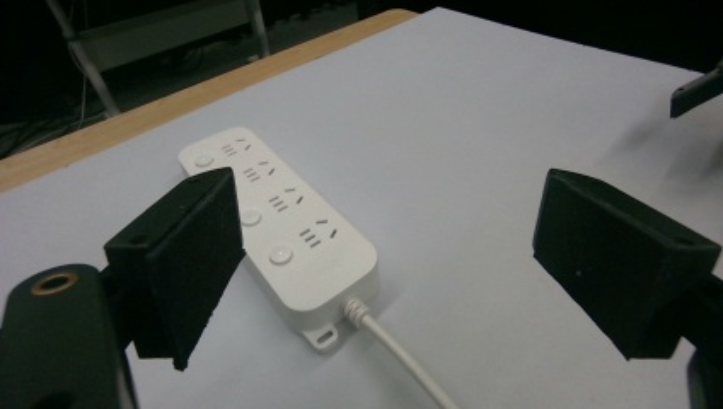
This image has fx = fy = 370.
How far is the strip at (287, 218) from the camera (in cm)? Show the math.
Actual span ≈ 6.8 cm
Edges: (249, 258), (315, 191)
Span in pixels = sqrt((315 - 249)^2 + (258 - 191)^2) = 94 px
Distance from the camera = focal length * actual span / span in pixels = 370 * 6.8 / 94 = 26.8 cm
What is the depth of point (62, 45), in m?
1.456
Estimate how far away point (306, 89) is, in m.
0.458
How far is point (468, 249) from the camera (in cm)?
27.7
